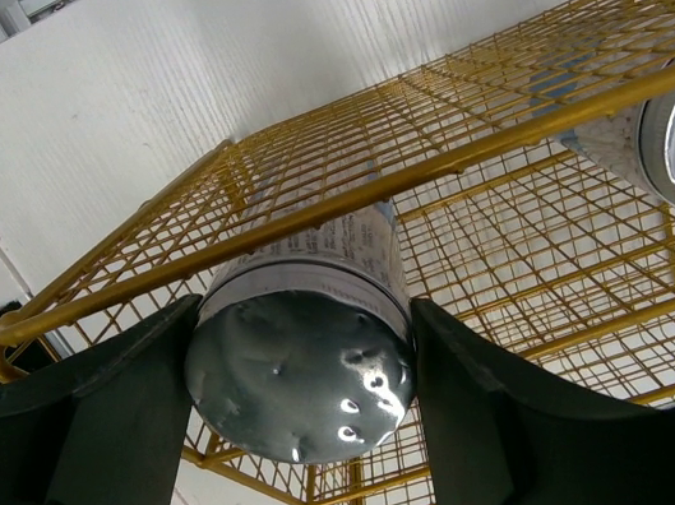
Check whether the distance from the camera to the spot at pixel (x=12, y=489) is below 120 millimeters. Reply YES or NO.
YES
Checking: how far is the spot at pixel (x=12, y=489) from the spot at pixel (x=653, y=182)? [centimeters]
Close to 16.4 centimeters.
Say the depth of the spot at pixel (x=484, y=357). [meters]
The camera is 0.096 meters from the spot at pixel (x=484, y=357).
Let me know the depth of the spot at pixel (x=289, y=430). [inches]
Estimated at 4.6 inches.
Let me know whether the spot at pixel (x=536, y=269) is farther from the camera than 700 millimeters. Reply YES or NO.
NO
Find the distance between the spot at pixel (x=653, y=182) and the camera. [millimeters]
145 millimeters.
